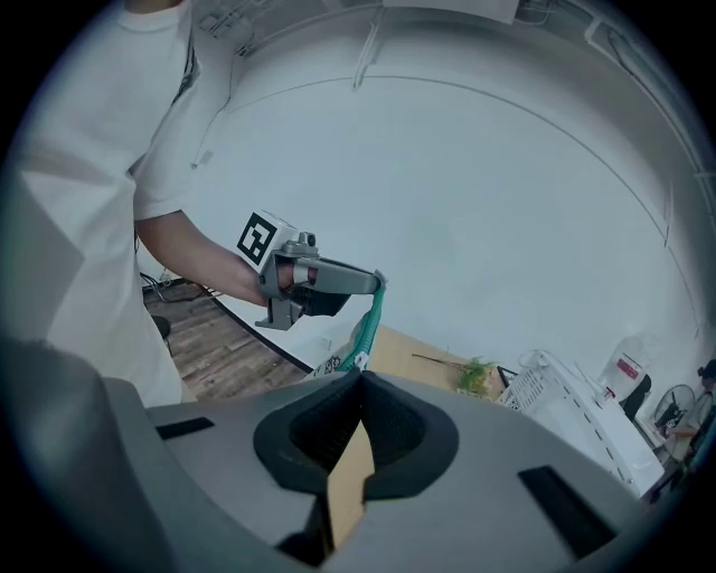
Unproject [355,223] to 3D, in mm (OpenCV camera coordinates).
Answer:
(-33, -341, 864)

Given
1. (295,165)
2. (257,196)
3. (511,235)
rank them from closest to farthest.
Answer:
(511,235)
(295,165)
(257,196)

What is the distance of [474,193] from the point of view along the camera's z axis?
643mm

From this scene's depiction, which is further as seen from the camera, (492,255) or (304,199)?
(304,199)

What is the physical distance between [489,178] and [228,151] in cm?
208.4

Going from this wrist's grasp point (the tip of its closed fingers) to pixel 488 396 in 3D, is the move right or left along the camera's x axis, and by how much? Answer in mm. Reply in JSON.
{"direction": "right", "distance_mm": 474}

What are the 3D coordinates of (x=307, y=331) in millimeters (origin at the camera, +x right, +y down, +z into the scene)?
(-394, 324, 1174)

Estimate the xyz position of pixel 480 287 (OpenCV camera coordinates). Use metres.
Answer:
(0.579, -0.001, 0.722)

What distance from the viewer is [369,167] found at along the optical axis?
0.775 meters

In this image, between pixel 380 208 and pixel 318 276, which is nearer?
pixel 318 276

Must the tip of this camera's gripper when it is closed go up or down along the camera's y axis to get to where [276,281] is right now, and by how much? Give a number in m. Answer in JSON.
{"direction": "up", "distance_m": 0.060}

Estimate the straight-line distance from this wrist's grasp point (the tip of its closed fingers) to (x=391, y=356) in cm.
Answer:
54.7

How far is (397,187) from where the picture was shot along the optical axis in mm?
757

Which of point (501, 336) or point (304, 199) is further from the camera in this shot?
point (304, 199)

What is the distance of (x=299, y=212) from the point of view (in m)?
0.961

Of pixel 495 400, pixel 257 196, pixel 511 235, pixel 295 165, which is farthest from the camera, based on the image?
pixel 257 196

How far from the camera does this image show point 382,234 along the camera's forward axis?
0.832 m

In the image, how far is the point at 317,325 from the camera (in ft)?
3.698

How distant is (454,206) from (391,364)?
0.743 metres

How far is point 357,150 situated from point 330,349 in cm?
125.4

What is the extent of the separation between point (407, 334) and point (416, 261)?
15.59 inches

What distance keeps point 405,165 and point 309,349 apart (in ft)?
4.389

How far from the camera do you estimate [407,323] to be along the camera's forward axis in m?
0.883

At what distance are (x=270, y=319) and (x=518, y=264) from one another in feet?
3.252

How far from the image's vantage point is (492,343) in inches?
29.29

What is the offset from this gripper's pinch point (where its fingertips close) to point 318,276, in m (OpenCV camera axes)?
(-0.045, -0.065, 0.093)

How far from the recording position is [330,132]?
0.792 m
